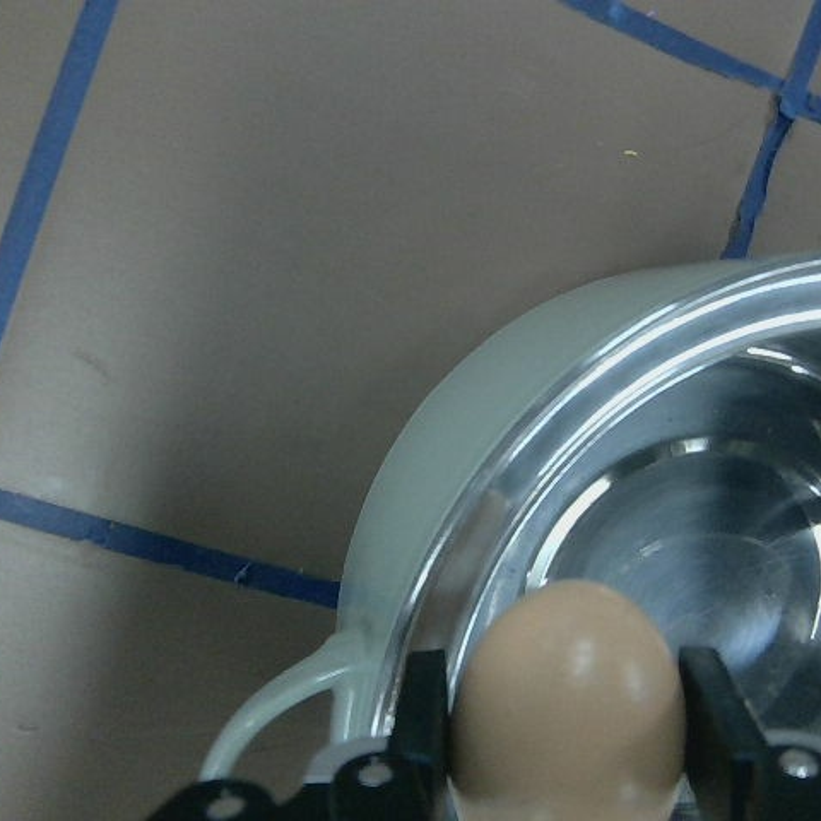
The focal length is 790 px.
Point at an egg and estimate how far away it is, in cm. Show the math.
Location: (568, 708)
Edge pixels: (455, 700), (683, 700)
Size in the image = 683 - 455 = 228 px
True size ≈ 4.1 cm
Depth = focal length · true size / size in the image = 790 · 4.1 / 228 = 14.2 cm
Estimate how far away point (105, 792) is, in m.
0.282
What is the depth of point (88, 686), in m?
0.278
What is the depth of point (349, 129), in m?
0.280
